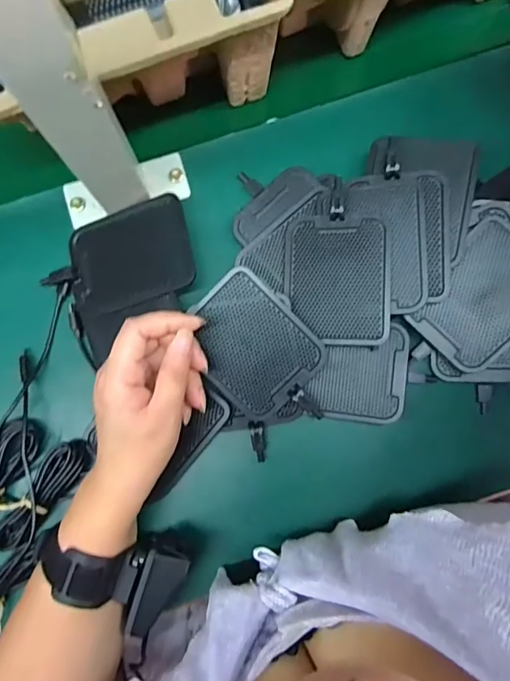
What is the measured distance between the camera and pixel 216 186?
0.396 m

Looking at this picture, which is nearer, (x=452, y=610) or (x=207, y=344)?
(x=452, y=610)

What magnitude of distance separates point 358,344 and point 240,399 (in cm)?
9.9

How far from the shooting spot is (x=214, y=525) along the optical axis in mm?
378

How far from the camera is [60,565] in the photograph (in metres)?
0.298

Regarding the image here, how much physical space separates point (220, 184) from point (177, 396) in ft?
0.625

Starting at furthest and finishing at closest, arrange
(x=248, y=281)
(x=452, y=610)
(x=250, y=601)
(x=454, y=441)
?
1. (x=454, y=441)
2. (x=248, y=281)
3. (x=250, y=601)
4. (x=452, y=610)

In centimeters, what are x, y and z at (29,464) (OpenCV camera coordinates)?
(-17.1, 9.4, 35.8)

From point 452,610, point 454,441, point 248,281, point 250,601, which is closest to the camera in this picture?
point 452,610

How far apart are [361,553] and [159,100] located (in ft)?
1.241

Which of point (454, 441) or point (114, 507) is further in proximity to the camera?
point (454, 441)

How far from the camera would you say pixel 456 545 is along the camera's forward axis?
0.807ft

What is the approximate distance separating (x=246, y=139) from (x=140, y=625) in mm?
376

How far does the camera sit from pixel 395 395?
14.39 inches

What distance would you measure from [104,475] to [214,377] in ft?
0.345

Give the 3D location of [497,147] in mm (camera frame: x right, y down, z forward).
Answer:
(200, -159, 395)

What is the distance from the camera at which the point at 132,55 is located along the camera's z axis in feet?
0.989

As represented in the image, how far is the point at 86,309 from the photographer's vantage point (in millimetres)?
371

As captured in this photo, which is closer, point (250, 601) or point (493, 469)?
point (250, 601)

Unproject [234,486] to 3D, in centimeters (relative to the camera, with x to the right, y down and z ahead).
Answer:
(-1.7, 12.0, 38.9)

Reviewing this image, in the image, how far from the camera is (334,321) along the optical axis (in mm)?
364

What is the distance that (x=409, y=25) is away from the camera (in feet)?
1.435

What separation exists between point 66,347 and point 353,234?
0.812 feet
